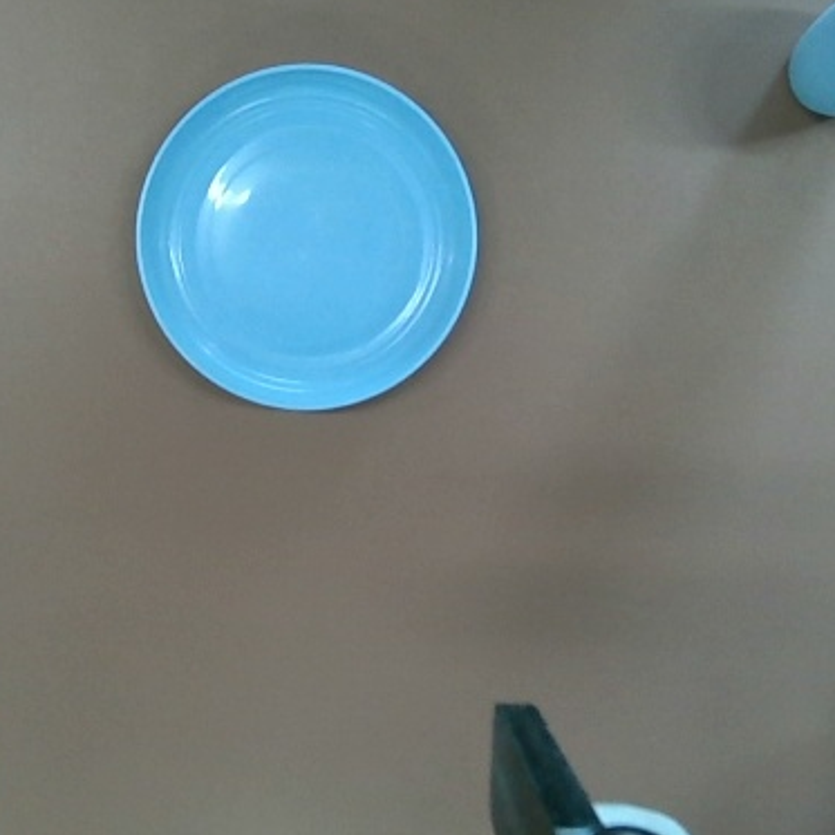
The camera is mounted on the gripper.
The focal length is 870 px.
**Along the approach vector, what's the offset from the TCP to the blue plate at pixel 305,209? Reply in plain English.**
Moving straight along its axis, the tool tip reaches the level of the blue plate at pixel 305,209 after 37.8 cm.

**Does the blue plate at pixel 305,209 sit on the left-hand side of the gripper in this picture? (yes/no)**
no

